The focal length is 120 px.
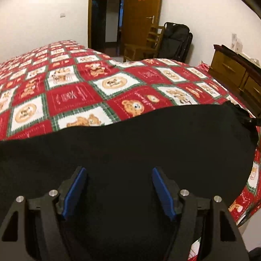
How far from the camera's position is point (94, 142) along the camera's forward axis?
0.129m

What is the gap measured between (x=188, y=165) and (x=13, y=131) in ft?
0.893

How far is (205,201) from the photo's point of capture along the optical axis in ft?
0.211

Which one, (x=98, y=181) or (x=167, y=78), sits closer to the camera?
(x=98, y=181)

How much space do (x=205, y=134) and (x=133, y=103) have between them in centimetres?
12.3

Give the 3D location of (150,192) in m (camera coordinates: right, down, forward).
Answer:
(0.019, 0.057, 0.104)

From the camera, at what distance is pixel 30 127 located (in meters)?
0.153

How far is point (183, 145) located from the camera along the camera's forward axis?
14.1 centimetres

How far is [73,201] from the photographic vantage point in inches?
2.67

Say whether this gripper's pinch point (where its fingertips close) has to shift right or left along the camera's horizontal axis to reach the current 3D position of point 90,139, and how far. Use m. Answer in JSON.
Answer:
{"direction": "left", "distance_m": 0.032}

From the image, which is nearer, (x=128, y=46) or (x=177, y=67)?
(x=177, y=67)

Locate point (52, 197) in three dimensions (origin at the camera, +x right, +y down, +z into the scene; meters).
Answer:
(-0.048, 0.043, 0.058)

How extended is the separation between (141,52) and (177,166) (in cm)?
184.4

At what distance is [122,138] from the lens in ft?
0.454

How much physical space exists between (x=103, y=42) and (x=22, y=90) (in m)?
3.902

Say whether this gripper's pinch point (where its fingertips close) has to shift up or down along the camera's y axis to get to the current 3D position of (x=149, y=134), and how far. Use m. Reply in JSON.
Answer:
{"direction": "up", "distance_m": 0.036}

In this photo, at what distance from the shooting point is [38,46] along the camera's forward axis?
3.928 ft

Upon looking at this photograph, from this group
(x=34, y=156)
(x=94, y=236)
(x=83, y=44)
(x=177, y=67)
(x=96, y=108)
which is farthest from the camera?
(x=83, y=44)

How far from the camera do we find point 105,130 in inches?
5.64

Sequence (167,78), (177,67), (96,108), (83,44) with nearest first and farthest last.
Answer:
(96,108)
(167,78)
(177,67)
(83,44)

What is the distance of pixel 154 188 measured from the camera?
10.6 centimetres

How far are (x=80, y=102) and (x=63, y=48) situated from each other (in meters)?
0.625

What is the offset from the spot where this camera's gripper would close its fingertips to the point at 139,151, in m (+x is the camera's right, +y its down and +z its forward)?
(0.023, -0.019, 0.002)

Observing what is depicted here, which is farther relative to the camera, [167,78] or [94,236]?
[167,78]

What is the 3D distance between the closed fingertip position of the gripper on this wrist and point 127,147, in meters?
0.025

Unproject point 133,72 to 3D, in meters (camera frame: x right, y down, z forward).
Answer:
(0.011, -0.144, 0.279)

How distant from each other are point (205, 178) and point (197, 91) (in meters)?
0.255
